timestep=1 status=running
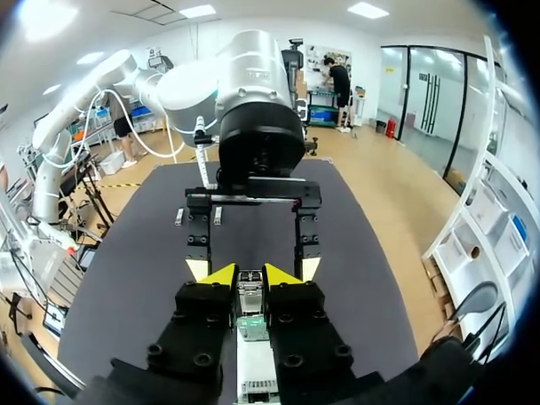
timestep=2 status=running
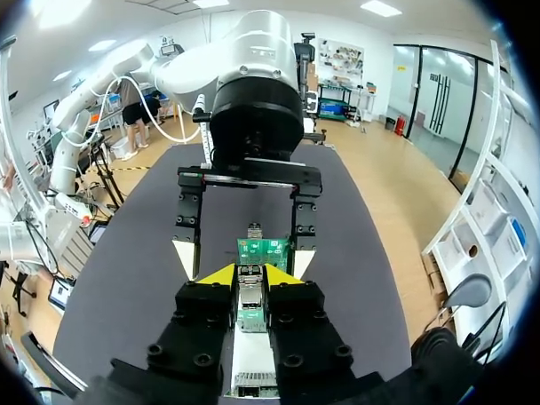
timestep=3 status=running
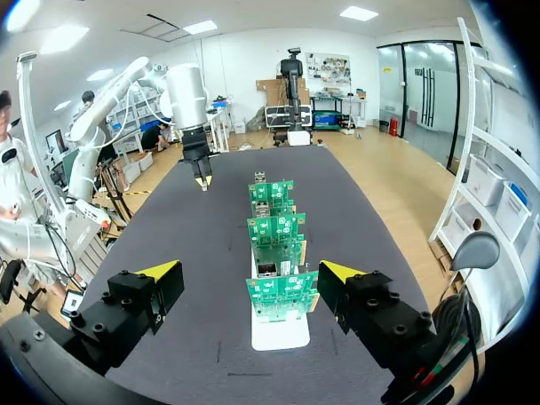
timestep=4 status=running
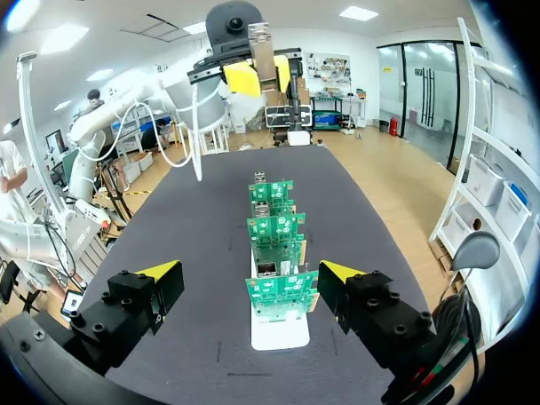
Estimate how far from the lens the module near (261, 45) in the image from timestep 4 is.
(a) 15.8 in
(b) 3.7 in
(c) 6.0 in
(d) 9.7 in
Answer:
b
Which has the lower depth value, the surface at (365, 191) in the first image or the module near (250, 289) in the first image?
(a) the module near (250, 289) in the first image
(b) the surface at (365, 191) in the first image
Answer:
a
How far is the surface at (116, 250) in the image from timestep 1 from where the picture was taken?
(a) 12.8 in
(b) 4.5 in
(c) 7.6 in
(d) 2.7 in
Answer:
a
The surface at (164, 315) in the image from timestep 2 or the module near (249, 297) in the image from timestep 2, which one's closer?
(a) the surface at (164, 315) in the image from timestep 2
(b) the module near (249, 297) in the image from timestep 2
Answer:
b
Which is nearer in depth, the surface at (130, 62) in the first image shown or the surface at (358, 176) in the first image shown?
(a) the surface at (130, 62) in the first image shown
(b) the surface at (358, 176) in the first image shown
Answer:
a
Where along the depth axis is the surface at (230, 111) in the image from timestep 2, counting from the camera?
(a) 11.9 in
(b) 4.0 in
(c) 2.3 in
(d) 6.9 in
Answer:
b
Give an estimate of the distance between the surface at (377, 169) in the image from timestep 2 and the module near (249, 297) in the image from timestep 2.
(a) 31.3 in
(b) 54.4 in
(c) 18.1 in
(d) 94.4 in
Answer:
d
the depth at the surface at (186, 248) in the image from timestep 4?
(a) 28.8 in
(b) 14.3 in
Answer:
b
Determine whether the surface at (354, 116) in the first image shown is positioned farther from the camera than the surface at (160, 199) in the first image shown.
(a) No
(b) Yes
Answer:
b
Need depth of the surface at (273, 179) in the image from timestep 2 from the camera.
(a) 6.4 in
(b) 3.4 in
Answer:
a
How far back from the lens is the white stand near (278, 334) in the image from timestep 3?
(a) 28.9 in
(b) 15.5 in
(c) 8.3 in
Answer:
c
